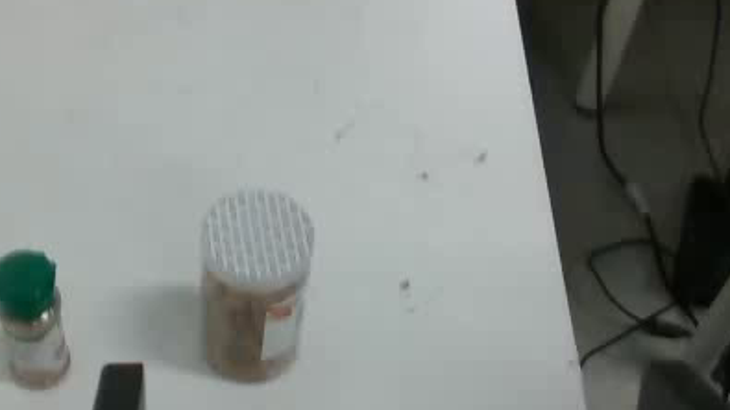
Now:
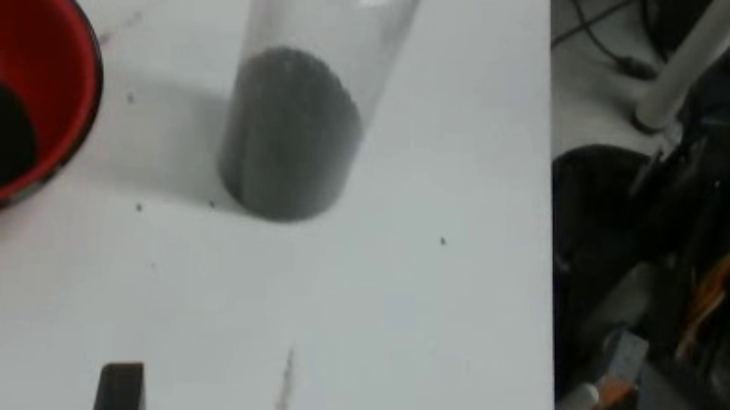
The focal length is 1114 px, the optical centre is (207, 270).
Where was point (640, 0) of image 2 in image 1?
[655, 259]
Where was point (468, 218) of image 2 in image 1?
out of view
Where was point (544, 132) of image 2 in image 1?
out of view
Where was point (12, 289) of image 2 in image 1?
out of view
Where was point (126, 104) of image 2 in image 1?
out of view
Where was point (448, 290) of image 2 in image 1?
out of view
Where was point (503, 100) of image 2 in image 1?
out of view
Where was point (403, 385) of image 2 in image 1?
out of view
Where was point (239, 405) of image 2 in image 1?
out of view
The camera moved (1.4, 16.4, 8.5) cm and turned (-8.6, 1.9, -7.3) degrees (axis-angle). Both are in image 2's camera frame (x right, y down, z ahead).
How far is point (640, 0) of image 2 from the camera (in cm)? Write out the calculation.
Match in image 1: (655, 259)
Lens distortion: small
Corrected for the turn = (655, 259) rotated by (8.6, -1.9, 7.3) degrees = (625, 147)
Parallax in y = 147 - 0 = 147 px
Pixels from centre = 147 - 270 = -123 px
Depth = (focal length * move down - pixels from centre * move ahead) / parallax = (1114 * 16.4 - (-123) * 8.5) / 147 = (18269.6 - (-1045.5)) / 147 = 19315.1 / 147 = 131.4 cm
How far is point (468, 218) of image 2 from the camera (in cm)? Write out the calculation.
Match in image 1: out of view, so can't triangulate
Depth ≈ 54.6 cm
